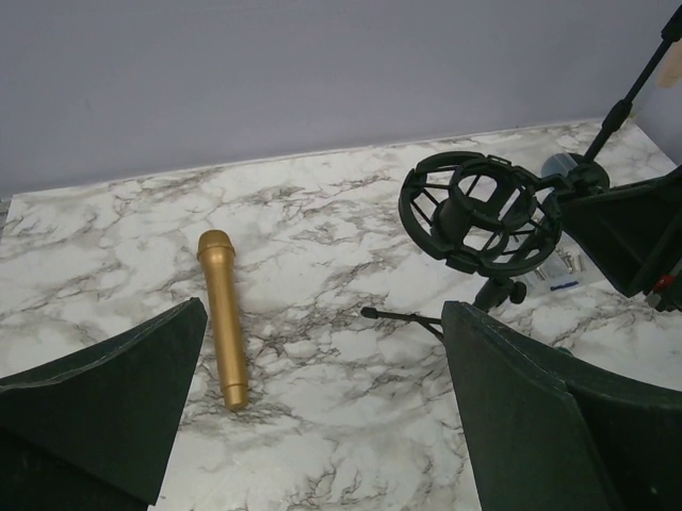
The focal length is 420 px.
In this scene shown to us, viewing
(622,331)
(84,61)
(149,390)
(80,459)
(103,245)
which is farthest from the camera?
(103,245)

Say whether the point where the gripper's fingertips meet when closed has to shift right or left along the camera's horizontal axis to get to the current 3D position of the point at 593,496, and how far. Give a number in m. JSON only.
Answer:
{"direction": "right", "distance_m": 0.047}

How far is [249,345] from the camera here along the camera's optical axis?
0.511 metres

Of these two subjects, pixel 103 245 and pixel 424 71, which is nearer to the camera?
pixel 103 245

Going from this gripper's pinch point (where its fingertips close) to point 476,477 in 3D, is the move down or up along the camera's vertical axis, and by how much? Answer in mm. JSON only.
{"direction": "down", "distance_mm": 42}

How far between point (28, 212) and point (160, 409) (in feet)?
2.159

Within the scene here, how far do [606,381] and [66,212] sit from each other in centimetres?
71.3

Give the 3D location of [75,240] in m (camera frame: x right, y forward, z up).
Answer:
(-0.381, 0.586, 0.029)

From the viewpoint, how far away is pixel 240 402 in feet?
1.477

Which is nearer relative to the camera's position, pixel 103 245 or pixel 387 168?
pixel 103 245

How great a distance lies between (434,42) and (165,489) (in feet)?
2.163

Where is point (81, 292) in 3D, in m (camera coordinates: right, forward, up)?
(-0.343, 0.540, -0.041)

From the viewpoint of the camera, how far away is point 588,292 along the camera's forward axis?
580mm

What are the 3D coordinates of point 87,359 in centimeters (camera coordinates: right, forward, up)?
(-5.7, 9.2, -2.2)

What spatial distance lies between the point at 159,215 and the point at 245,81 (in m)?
0.232

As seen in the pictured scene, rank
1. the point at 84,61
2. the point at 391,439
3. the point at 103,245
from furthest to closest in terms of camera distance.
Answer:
1. the point at 103,245
2. the point at 84,61
3. the point at 391,439

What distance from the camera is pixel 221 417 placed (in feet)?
1.512

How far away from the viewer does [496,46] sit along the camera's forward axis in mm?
633

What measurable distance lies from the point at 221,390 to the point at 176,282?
0.173 m

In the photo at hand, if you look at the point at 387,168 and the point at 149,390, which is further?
the point at 387,168

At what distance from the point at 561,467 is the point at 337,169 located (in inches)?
25.58

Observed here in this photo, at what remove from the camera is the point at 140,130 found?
1.985 feet

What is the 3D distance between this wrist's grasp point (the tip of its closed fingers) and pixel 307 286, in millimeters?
415

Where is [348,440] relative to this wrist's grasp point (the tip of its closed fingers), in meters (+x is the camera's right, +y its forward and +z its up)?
(0.012, 0.306, -0.178)

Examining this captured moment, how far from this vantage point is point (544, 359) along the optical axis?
0.298 feet

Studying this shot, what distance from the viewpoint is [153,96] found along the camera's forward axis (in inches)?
22.37

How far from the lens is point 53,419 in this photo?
7.1 centimetres
